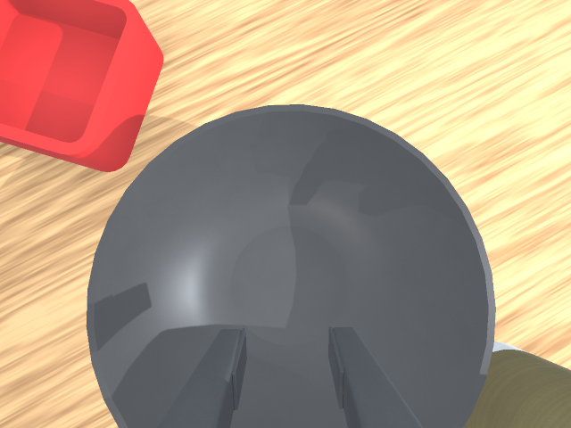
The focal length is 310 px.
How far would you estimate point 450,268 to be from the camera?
0.473 ft

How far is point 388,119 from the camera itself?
192mm

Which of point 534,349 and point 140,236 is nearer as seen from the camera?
point 140,236

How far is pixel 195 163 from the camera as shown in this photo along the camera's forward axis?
0.480 feet

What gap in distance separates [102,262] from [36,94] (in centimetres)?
13.3

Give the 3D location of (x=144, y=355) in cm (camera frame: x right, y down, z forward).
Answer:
(-6.4, 6.4, 14.2)

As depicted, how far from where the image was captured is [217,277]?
0.573ft

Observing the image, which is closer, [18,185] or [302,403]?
[302,403]

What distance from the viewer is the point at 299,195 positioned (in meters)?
0.176

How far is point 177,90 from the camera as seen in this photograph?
192 mm

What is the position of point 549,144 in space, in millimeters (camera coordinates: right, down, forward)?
(162, -43, 192)

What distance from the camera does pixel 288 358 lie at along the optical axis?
6.72 inches

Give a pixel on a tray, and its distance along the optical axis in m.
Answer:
(70, 77), 0.189 m

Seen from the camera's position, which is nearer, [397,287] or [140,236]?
[140,236]

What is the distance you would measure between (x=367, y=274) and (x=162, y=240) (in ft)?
0.363

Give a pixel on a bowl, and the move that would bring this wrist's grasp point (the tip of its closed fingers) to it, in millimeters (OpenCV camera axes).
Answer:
(290, 270), offset (2, -9, 76)

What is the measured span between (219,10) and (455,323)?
0.222 m

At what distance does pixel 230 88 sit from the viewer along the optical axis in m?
0.193

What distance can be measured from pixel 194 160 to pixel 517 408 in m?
0.172
